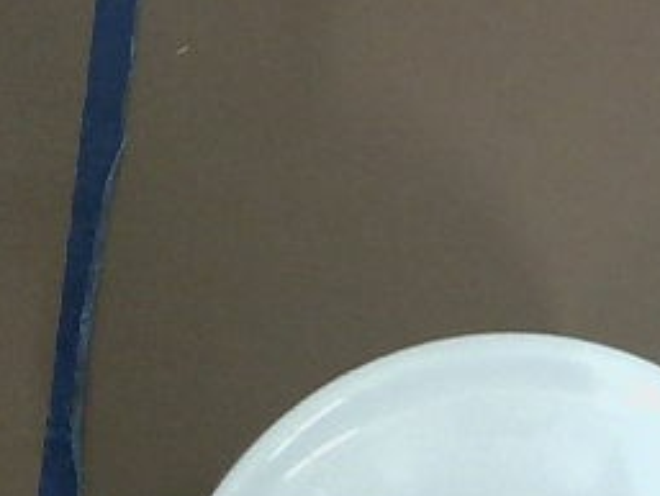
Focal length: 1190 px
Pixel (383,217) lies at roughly 23.9 cm from the camera.
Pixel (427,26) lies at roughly 23.6 cm from the camera.
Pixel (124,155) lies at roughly 24.4 cm from the camera.
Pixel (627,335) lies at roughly 23.4 cm from the camera.
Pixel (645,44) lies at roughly 23.1 cm from the camera.
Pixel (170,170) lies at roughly 24.3 cm from the camera.
